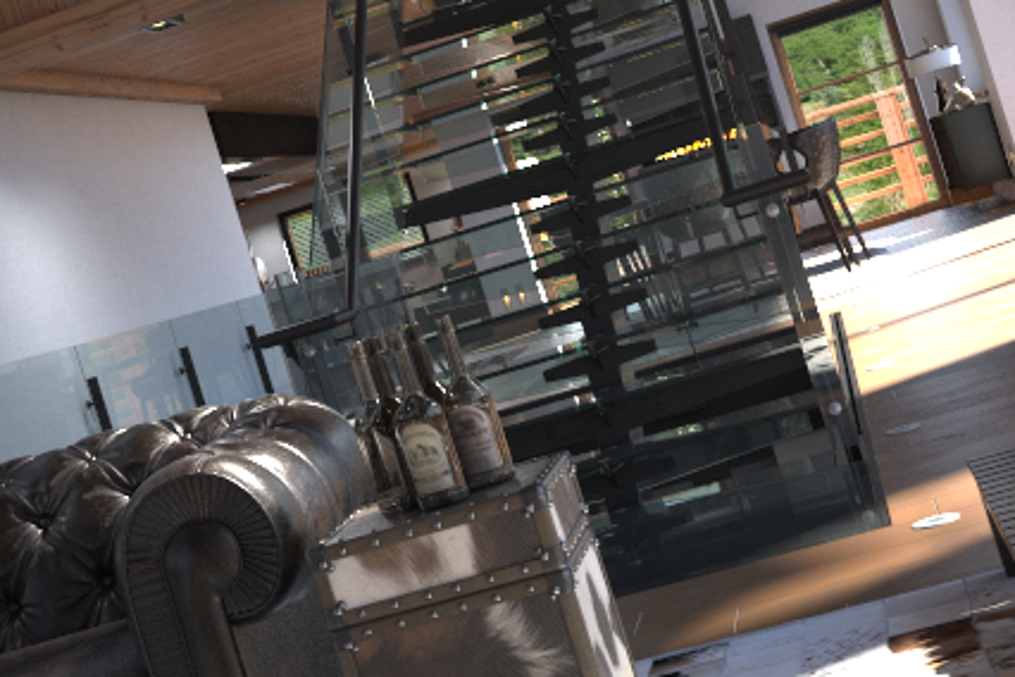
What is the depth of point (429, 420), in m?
3.336
